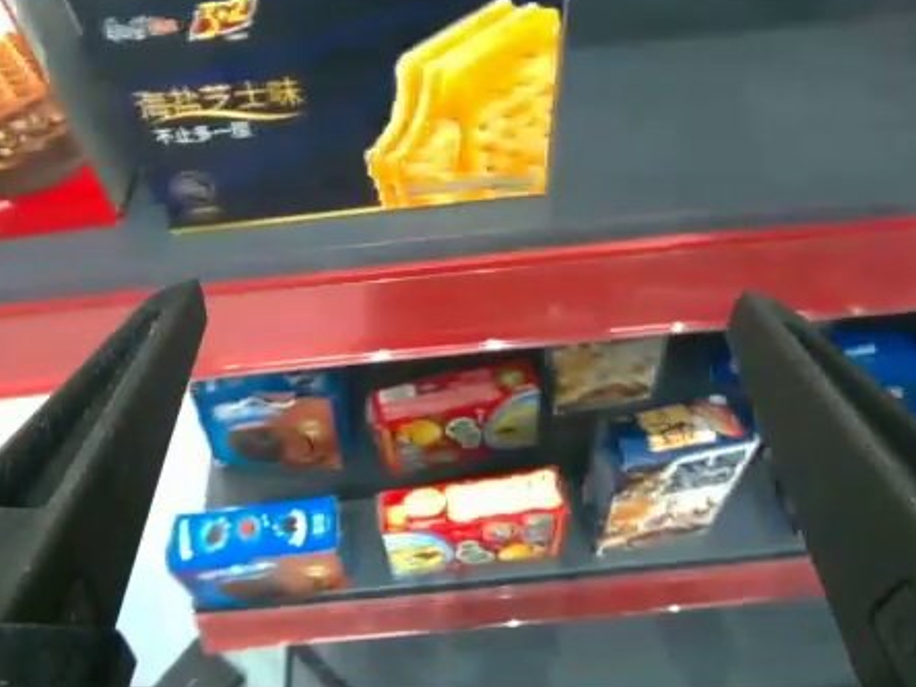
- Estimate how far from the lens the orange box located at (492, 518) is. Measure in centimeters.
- The camera sees the orange box located at (492, 518) at a depth of 55.4 centimeters.
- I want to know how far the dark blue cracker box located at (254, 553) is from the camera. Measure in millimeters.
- The dark blue cracker box located at (254, 553) sits 543 millimeters from the camera.
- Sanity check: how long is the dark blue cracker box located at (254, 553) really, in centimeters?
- The overall length of the dark blue cracker box located at (254, 553) works out to 13.8 centimeters.
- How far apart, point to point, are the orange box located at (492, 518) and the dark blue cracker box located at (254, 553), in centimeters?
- The orange box located at (492, 518) and the dark blue cracker box located at (254, 553) are 19.3 centimeters apart.
